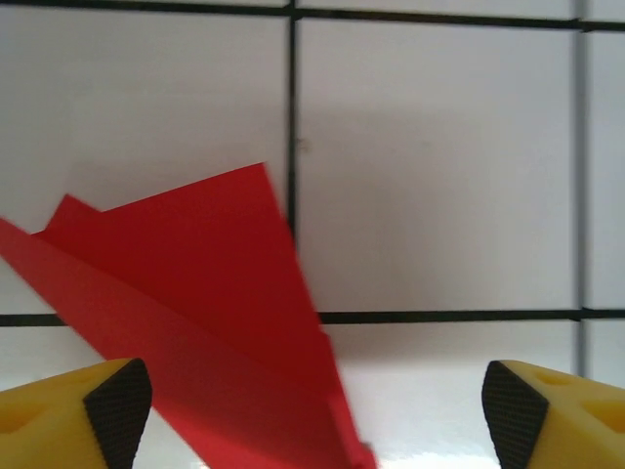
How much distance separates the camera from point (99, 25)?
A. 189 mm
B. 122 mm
B
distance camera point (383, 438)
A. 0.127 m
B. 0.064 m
A
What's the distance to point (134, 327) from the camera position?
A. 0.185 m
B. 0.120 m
B
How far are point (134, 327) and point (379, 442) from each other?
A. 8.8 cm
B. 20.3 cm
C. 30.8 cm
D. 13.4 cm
A
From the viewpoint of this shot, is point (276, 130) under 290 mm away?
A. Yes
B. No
A
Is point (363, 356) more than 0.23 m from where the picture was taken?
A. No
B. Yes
A
